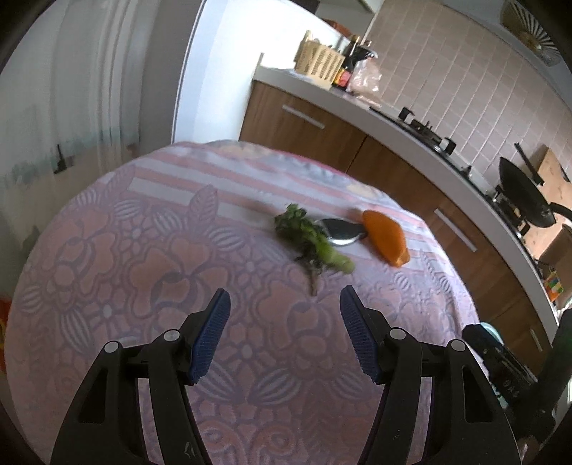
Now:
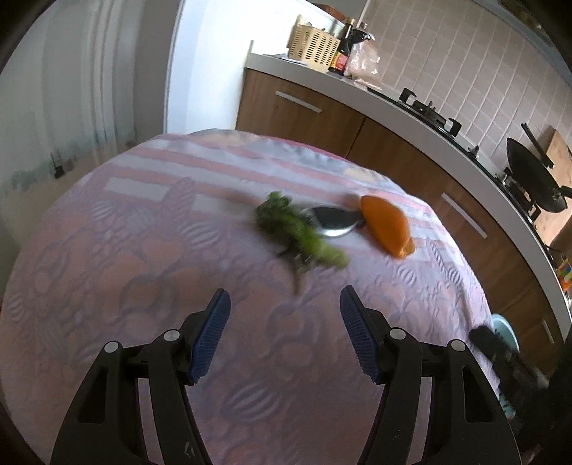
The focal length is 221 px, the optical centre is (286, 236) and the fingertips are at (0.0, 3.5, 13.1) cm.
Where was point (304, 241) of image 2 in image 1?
[318, 248]
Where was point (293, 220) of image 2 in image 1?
[309, 230]
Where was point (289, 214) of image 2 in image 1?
[306, 224]
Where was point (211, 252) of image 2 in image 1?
[236, 255]
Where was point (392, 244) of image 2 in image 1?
[390, 254]
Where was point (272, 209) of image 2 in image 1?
[291, 219]
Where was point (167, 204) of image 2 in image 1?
[193, 209]
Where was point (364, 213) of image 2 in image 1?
[366, 226]
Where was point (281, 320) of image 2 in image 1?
[299, 316]
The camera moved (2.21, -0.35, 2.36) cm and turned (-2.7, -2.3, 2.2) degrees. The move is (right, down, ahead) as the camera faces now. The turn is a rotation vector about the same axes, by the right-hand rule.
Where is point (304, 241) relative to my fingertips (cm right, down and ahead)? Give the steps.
Same point in image 1: (318, 248)
Lens distortion: small
Without the rotation = (318, 248) rotated by (2.7, 2.3, -2.2) degrees = (327, 236)
Shift in x = 327 - 304 = 23 px
Pixels from centre = 327 - 286 = 41 px
Depth = (focal length * move right - pixels from centre * move ahead) / shift = (221 * 2.21 - 41 * 2.36) / 23 = (488.41 - 96.76) / 23 = 391.65 / 23 = 17.0 cm
Right of the camera = (x - centre x) * depth / focal length = (304 - 286) * 17.0 / 221 = 1.4 cm
Down from the camera = (y - centre y) * depth / focal length = (241 - 236) * 17.0 / 221 = 0.4 cm
From the fingertips = (right, down, depth) - fingertips = (1.4, 0.4, 17.0) - (0.0, 3.5, 13.1) = (1.4, -3.1, 3.9) cm
Between the fingers? no
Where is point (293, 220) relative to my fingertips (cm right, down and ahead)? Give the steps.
Same point in image 1: (309, 230)
Lens distortion: small
Without the rotation = (309, 230) rotated by (2.7, 2.3, -2.2) degrees = (318, 218)
Shift in x = 318 - 293 = 25 px
Pixels from centre = 318 - 286 = 32 px
Depth = (focal length * move right - pixels from centre * move ahead) / shift = (221 * 2.21 - 32 * 2.36) / 25 = (488.41 - 75.52) / 25 = 412.89 / 25 = 16.5 cm
Right of the camera = (x - centre x) * depth / focal length = (293 - 286) * 16.5 / 221 = 0.5 cm
Down from the camera = (y - centre y) * depth / focal length = (220 - 236) * 16.5 / 221 = -1.2 cm
From the fingertips = (right, down, depth) - fingertips = (0.5, -1.2, 16.5) - (0.0, 3.5, 13.1) = (0.5, -4.7, 3.4) cm
Between the fingers? no
